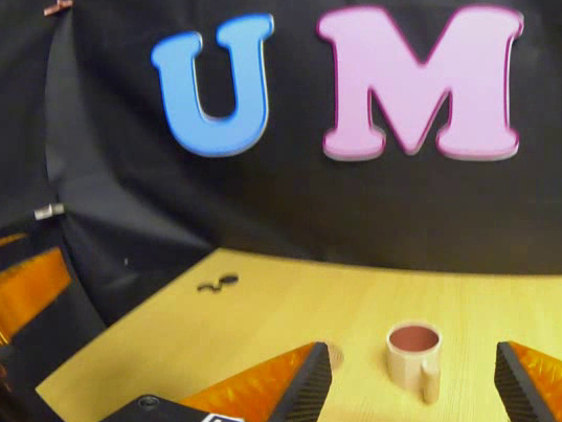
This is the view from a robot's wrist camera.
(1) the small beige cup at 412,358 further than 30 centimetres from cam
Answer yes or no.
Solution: yes
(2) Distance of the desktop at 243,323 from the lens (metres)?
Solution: ~0.674 metres
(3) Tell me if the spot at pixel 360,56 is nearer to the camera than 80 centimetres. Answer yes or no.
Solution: yes
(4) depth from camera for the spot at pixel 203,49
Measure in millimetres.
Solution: ~613 millimetres
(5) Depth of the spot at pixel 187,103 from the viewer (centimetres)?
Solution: ~68.5 centimetres
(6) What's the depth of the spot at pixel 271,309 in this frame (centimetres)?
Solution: ~70.5 centimetres
